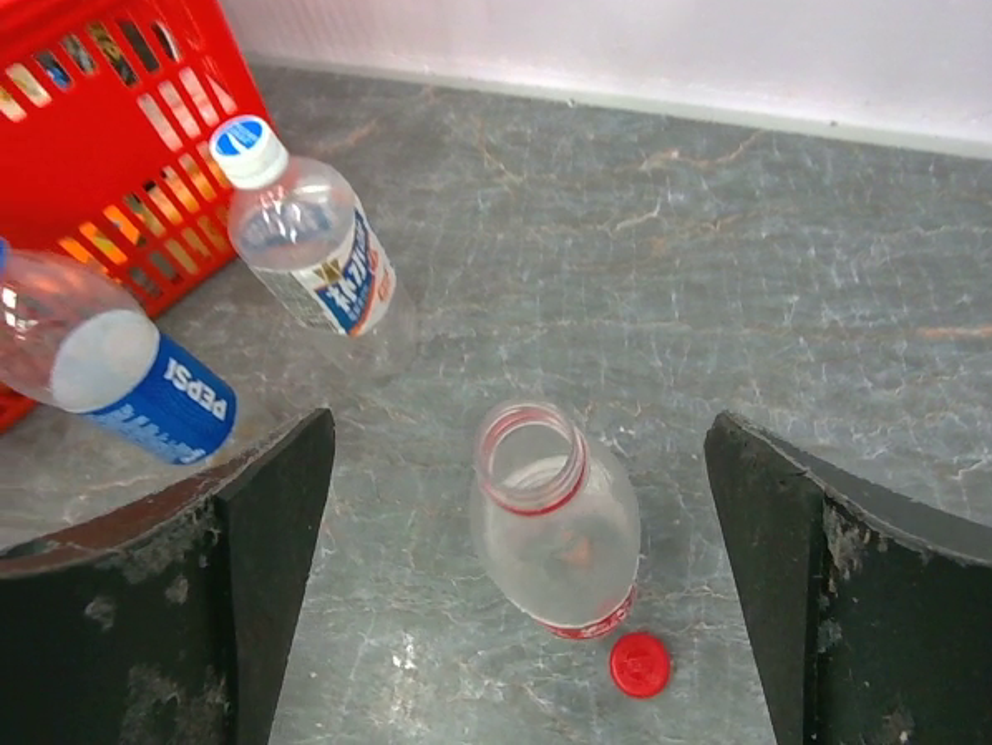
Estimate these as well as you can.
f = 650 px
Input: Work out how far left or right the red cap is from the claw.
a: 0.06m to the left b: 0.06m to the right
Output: b
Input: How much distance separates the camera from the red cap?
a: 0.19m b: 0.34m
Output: b
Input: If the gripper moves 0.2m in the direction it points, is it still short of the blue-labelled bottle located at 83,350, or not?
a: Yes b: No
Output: b
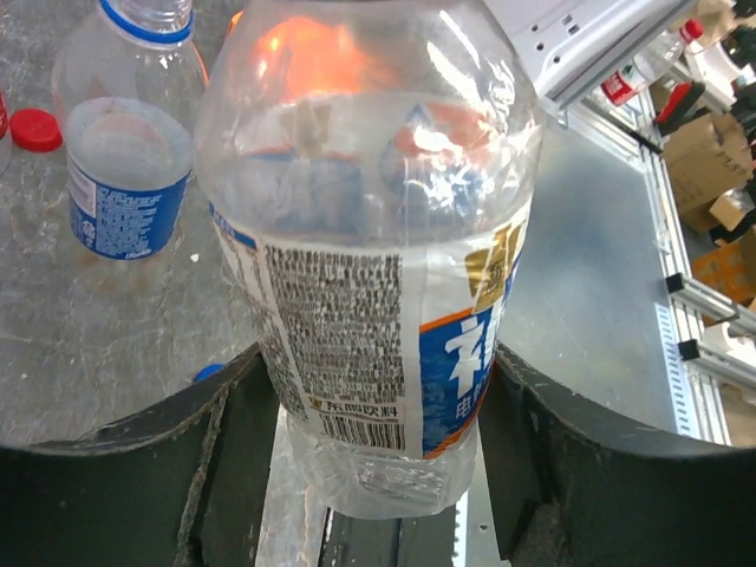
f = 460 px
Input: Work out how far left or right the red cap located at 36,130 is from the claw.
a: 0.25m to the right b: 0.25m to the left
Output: b
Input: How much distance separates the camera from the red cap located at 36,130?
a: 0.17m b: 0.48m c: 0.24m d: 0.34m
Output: d
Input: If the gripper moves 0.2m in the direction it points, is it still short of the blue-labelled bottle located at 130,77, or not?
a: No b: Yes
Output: a
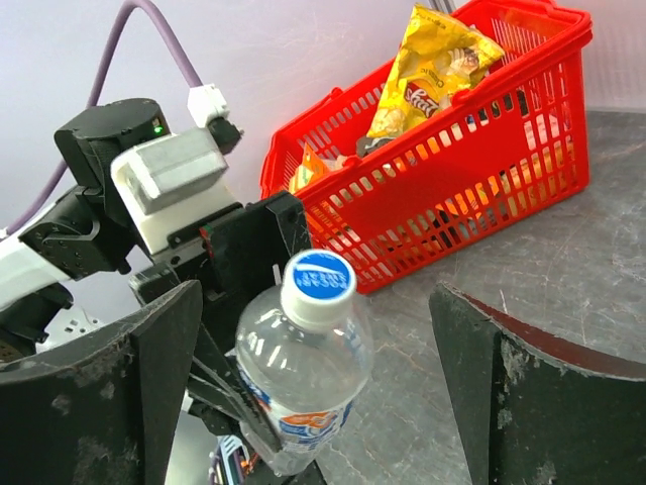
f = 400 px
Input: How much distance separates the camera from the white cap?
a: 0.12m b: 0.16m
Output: b
